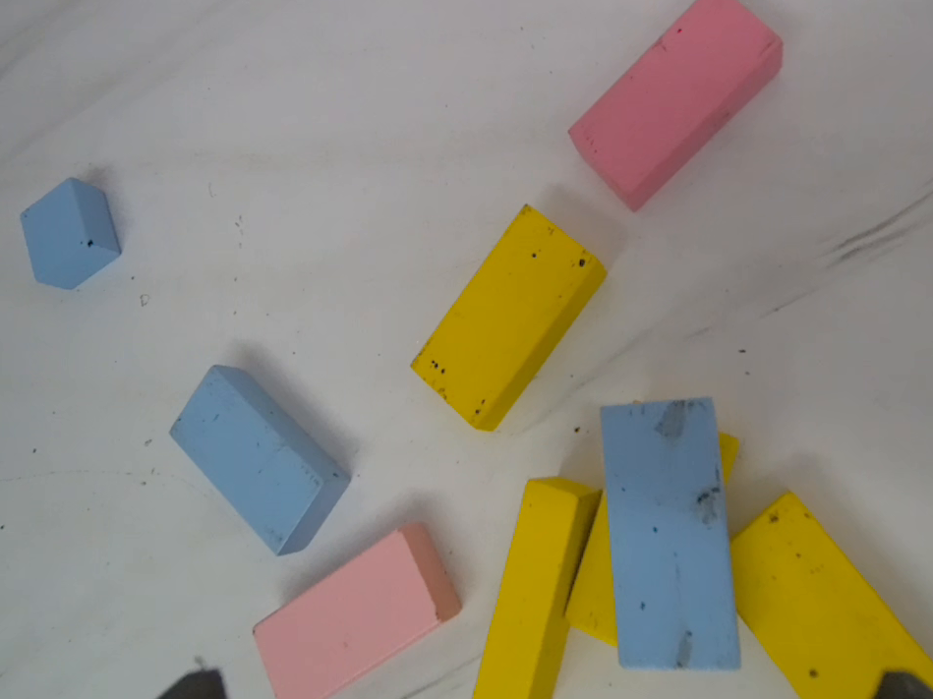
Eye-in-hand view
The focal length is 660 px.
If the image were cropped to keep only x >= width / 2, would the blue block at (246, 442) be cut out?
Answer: yes
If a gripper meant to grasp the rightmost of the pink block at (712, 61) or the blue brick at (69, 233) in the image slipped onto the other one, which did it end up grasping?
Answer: the blue brick
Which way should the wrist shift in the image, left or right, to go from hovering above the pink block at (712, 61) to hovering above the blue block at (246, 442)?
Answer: left
